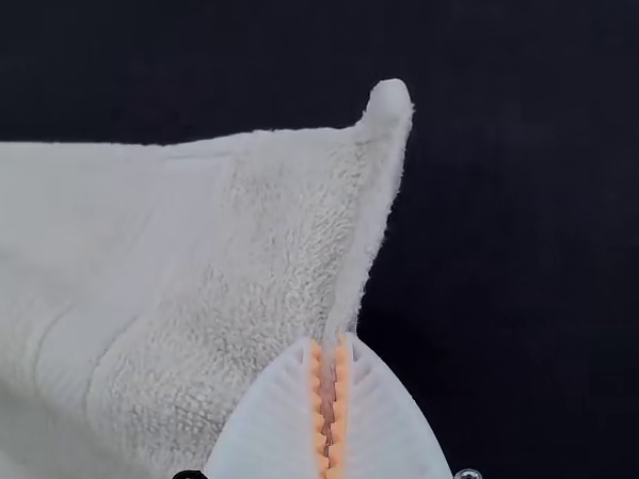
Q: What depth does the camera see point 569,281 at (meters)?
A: 0.182 meters
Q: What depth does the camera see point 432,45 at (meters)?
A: 0.236 meters
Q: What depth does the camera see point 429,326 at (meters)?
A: 0.188 meters
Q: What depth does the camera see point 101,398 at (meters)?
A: 0.197 meters
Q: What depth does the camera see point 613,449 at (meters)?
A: 0.154 meters
